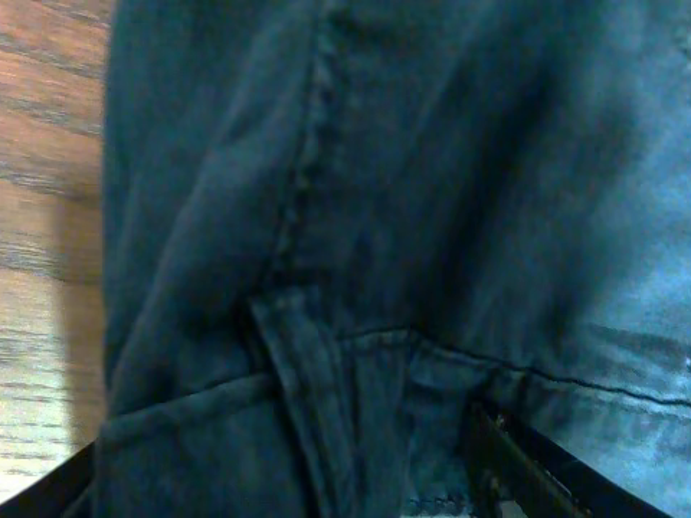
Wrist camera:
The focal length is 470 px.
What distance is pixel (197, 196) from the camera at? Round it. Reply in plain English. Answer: The z-distance from the camera to pixel (197, 196) is 9cm.
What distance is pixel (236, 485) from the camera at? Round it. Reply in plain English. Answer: The z-distance from the camera to pixel (236, 485) is 9cm.
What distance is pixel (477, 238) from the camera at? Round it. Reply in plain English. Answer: The z-distance from the camera to pixel (477, 238) is 11cm.
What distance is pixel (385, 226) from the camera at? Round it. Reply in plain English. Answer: The z-distance from the camera to pixel (385, 226) is 10cm.
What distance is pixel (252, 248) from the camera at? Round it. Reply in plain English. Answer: The z-distance from the camera to pixel (252, 248) is 9cm.
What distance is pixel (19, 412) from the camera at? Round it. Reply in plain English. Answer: The z-distance from the camera to pixel (19, 412) is 9cm.
